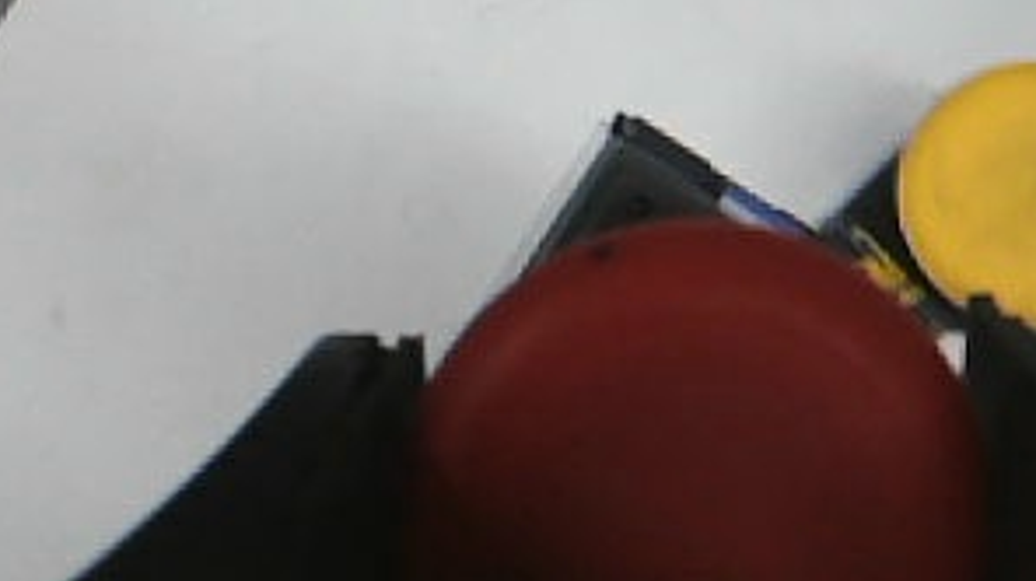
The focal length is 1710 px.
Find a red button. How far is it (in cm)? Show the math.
Location: (701, 474)
Edges: (411, 525), (981, 525)
Apparent size = 981 − 411 = 570 px
Real size ≈ 3.7 cm
Distance = focal length × real size / apparent size = 1710 × 3.7 / 570 = 11.1 cm
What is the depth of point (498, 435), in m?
0.110
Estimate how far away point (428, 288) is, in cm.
30.5
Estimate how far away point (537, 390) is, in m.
0.110
